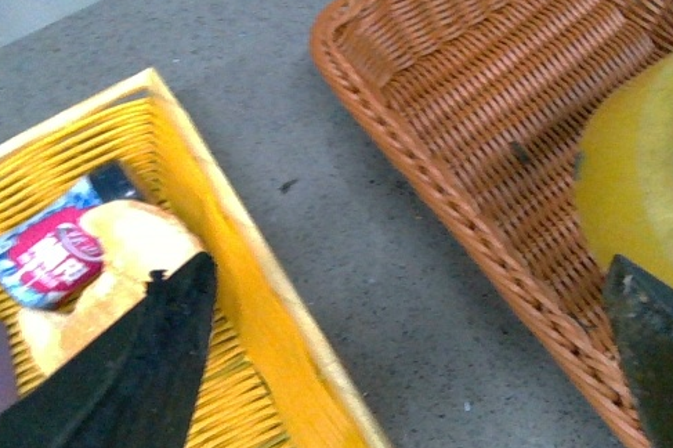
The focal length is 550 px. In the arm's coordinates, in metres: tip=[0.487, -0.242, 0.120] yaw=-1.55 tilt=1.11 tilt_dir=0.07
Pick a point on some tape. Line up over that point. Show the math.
Tape: at (637, 209)
Where the gripper would land: (403, 441)
Gap right in the image ≈ 0.093 m
Gap up in the image ≈ 0.067 m
Image right, in the arm's axes = (cos(yaw), sin(yaw)) = (cos(-1.55), sin(-1.55)) = (0.021, -1.000)
Image up, in the arm's axes = (-sin(yaw), cos(yaw)) = (1.000, 0.021)
Move = gap right × image right + gap up × image up = 0.093 × (0.021, -1.000) + 0.067 × (1.000, 0.021) = (0.069, -0.092) m
Target = tip + move = (0.487, -0.242) + (0.069, -0.092) = (0.556, -0.334) m
Distance to move = √(0.069² + (-0.092)²) = 0.115 m
Lined up before moving (within 0.02 m)? 0.115 ≥ 0.02, so no
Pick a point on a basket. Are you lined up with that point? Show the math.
Basket: at (474, 54)
Where the gripper would land: (403, 441)
Gap right in the image ≈ 0.056 m
Gap up in the image ≈ 0.223 m
Image right, in the arm's axes = (cos(yaw), sin(yaw)) = (cos(-1.55), sin(-1.55)) = (0.021, -1.000)
Image up, in the arm's axes = (-sin(yaw), cos(yaw)) = (1.000, 0.021)
Move = gap right × image right + gap up × image up = 0.056 × (0.021, -1.000) + 0.223 × (1.000, 0.021) = (0.224, -0.051) m
Target = tip + move = (0.487, -0.242) + (0.224, -0.051) = (0.711, -0.293) m
Distance to move = √(0.224² + (-0.051)²) = 0.230 m
Lined up (within 0.02 m)? 0.230 ≥ 0.02, so no
